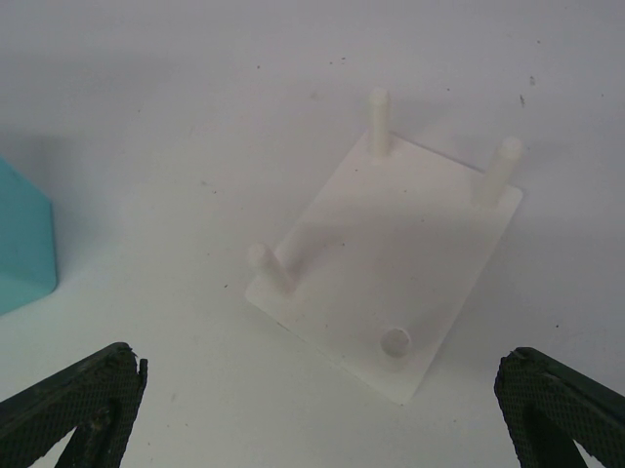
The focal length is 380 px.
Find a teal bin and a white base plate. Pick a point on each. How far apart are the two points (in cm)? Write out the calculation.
Teal bin: pixel (26, 234), depth ~ 27.9 cm
White base plate: pixel (392, 246), depth ~ 25.9 cm
Difference across the image ~ 26.5 cm
Depth difference = 27.9 - 25.9 = 2.0 cm
Distance = sqrt(difference across the image**2 + depth difference**2) = sqrt(26.5**2 + 2.0**2) = 26.6 cm
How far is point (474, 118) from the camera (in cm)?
30.1
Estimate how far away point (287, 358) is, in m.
0.242
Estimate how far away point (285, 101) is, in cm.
33.7
